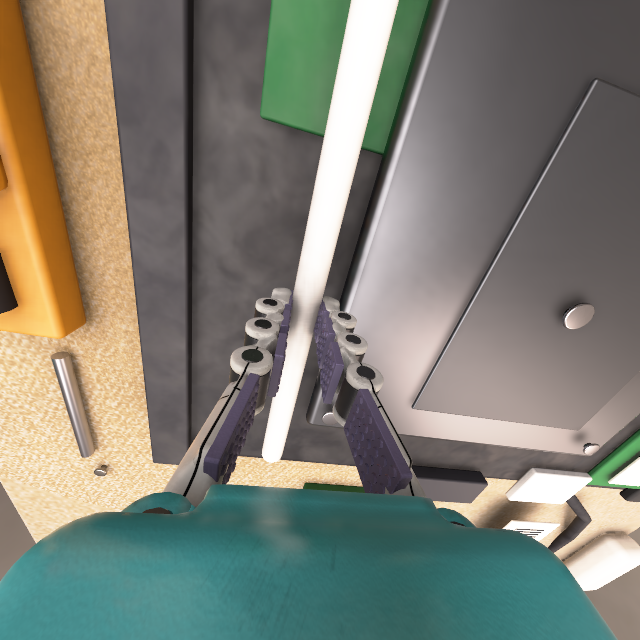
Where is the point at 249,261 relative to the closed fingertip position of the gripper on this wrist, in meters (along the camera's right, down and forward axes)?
(-0.046, -0.047, 0.050)

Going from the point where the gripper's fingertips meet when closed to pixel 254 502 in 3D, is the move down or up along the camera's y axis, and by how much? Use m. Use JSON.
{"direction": "down", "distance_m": 0.030}

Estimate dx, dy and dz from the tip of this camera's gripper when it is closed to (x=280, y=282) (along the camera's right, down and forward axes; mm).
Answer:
(-23, -32, 59)

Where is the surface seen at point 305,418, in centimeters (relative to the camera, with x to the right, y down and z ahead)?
(-1.7, 11.3, 28.6)

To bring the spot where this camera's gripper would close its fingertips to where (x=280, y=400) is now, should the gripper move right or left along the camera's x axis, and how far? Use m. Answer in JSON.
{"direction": "left", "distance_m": 0.019}

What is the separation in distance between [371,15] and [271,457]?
0.264 meters

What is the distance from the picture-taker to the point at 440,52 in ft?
0.436

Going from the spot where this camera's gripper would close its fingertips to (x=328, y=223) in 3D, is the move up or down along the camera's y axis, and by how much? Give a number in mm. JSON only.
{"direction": "up", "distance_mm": 49}

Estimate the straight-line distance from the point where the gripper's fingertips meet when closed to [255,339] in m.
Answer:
0.046

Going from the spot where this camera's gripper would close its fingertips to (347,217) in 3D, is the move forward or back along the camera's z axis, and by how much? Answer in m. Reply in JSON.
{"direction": "forward", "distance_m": 0.039}

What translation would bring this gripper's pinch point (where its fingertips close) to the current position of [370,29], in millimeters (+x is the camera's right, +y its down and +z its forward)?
(29, -111, -55)

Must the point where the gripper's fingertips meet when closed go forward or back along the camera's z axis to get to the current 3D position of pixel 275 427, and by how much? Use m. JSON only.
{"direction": "forward", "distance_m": 0.044}

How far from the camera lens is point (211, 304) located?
21.4cm

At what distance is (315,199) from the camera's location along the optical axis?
0.407ft

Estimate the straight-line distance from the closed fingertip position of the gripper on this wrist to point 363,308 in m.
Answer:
0.069

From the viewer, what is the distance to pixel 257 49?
0.143 meters

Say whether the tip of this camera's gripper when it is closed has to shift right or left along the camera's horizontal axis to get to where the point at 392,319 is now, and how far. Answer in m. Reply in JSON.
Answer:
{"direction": "right", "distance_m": 0.070}

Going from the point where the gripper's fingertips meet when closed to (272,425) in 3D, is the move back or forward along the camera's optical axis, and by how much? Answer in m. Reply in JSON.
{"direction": "forward", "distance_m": 0.045}
